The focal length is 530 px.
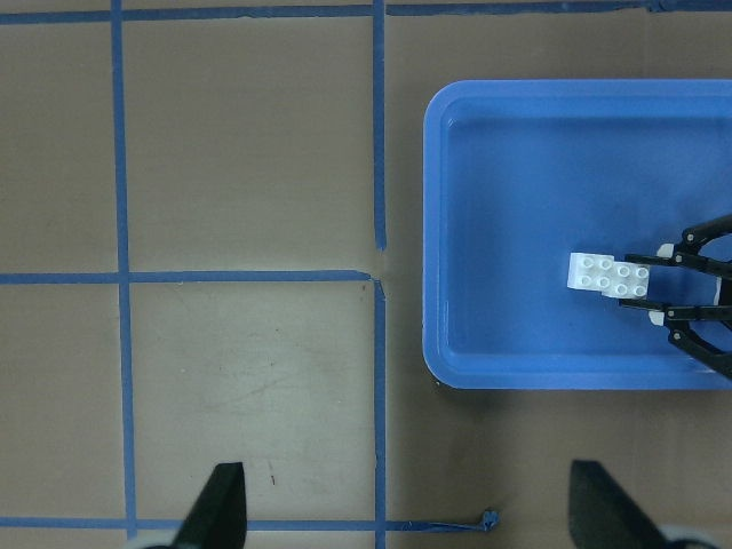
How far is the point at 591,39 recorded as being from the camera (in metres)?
0.475

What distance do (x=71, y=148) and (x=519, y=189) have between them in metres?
0.416

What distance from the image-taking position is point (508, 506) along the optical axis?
1.645ft

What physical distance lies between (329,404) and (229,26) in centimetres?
36.0

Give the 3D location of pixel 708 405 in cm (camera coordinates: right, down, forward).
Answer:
(31.5, 12.0, 49.1)

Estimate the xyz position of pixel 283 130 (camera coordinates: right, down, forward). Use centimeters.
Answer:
(-7.9, -13.4, 48.7)

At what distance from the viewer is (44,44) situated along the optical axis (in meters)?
0.487

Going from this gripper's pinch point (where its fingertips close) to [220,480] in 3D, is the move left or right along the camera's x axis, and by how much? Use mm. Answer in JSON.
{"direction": "left", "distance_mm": 49}

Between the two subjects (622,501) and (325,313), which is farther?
(325,313)

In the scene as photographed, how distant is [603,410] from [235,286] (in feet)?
1.188

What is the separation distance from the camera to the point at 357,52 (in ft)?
1.576

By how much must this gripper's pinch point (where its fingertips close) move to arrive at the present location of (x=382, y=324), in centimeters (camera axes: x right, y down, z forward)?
(0.0, -1.3, 33.4)

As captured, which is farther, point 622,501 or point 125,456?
point 125,456

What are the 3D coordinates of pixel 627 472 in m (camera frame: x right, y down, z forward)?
(0.242, 0.184, 0.497)

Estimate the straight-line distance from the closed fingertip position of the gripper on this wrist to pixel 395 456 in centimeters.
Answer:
36.0

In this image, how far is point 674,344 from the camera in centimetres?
43.8

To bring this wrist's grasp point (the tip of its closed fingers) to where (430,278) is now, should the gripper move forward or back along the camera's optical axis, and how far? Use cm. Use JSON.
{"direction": "forward", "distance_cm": 29.9}

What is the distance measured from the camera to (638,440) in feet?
1.622

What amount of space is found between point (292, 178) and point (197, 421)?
0.246m

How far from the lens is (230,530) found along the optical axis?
5.10 inches

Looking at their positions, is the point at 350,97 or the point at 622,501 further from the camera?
the point at 350,97

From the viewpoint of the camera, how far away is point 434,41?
478mm

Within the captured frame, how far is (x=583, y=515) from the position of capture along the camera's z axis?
13.5 centimetres

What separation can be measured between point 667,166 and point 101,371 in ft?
1.831

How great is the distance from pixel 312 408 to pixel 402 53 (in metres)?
0.338
